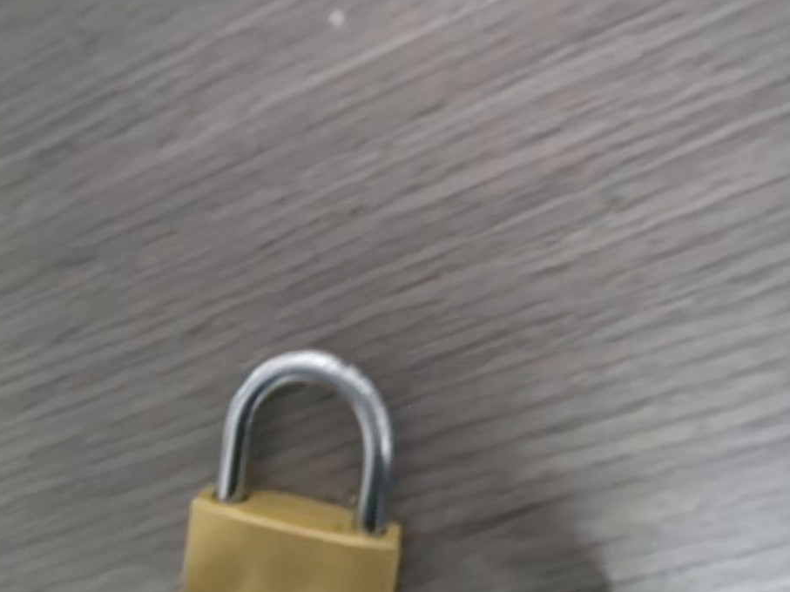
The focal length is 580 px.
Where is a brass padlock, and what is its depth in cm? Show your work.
Position in the image: (290, 565)
Endpoints: (190, 509), (400, 537)
Size in the image = √((400 − 190)² + (537 − 509)²) = 212 px
True size ≈ 3.5 cm
Distance from the camera = focal length × true size / size in the image = 580 × 3.5 / 212 = 9.6 cm
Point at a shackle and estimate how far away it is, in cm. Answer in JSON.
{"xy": [307, 366], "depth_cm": 9.8}
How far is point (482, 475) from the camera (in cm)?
9.9
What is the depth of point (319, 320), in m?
0.101
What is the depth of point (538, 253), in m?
0.094
